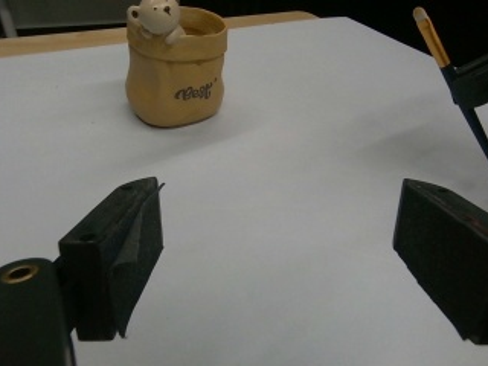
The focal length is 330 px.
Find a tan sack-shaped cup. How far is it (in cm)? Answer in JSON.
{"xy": [174, 78], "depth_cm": 25.4}
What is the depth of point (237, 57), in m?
0.415
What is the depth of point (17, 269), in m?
0.063
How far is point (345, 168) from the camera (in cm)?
28.2
